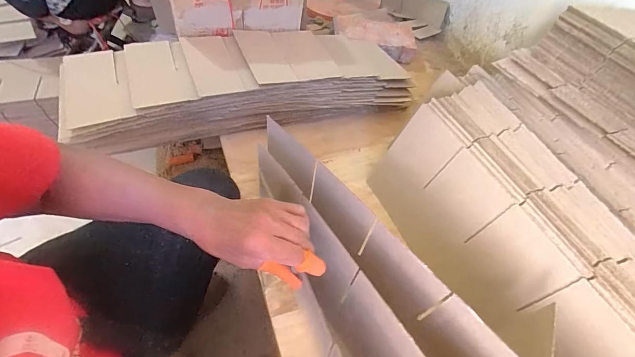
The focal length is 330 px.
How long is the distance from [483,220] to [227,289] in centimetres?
63.8

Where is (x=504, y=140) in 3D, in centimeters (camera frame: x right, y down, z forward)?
(28.5, -5.8, 50.5)

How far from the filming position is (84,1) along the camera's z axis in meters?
0.994

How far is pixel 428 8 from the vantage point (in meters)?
1.051

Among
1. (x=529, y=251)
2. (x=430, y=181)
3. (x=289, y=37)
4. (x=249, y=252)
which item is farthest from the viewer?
(x=289, y=37)

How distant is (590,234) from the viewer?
0.420 m

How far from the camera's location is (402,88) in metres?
0.774

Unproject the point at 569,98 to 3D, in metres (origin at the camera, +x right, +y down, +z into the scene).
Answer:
(0.399, -0.126, 0.524)

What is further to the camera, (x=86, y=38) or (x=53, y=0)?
(x=86, y=38)

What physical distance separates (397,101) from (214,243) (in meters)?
0.594

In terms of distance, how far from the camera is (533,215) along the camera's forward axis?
43.2 centimetres

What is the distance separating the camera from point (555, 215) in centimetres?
44.1

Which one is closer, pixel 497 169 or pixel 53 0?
pixel 497 169

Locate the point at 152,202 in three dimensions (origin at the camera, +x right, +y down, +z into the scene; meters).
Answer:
(-0.168, 0.025, 0.338)

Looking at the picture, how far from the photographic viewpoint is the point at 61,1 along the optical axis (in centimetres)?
91.5

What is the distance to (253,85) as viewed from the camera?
0.634m

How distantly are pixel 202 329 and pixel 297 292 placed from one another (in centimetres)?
40.4

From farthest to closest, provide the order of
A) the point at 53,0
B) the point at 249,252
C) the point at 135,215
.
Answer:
1. the point at 53,0
2. the point at 135,215
3. the point at 249,252

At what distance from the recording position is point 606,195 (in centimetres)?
47.0

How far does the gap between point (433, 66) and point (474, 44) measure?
0.130 m

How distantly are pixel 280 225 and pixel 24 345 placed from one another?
201 millimetres

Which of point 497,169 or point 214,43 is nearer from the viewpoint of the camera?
point 497,169

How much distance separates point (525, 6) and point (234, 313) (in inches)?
39.70
